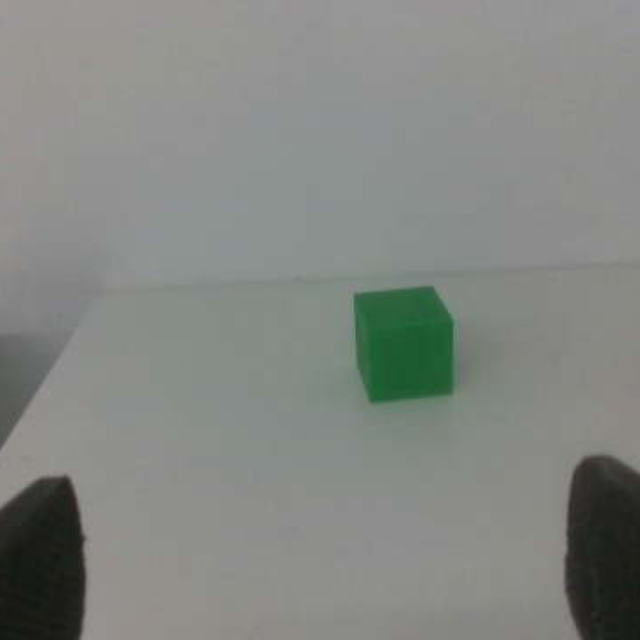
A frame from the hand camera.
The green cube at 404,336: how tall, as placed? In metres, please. 0.05 m.
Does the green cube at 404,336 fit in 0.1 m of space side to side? Yes.
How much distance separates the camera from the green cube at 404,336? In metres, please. 0.46 m.
